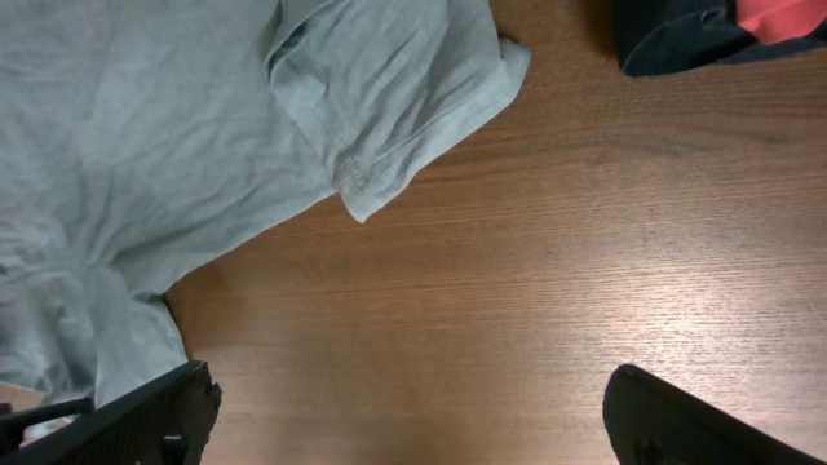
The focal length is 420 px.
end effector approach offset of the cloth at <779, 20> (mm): 129
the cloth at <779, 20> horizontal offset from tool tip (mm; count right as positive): 158
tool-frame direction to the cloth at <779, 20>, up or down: up
